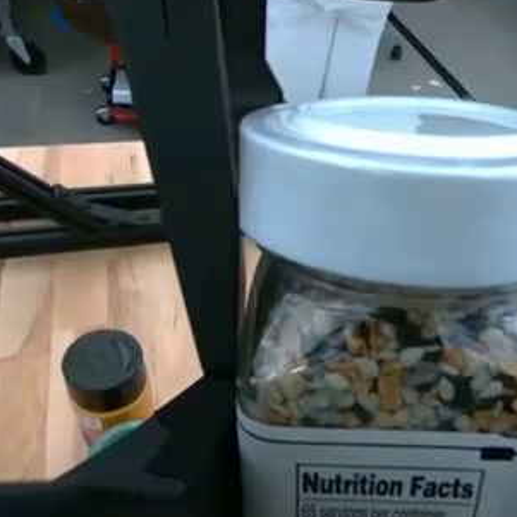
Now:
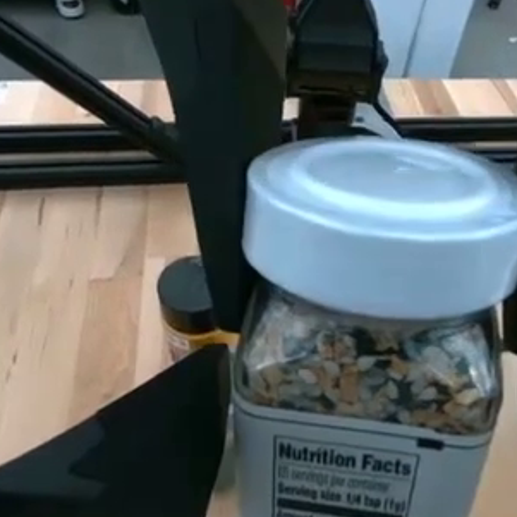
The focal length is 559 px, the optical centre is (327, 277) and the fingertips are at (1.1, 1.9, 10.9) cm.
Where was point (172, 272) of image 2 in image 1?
[79, 348]
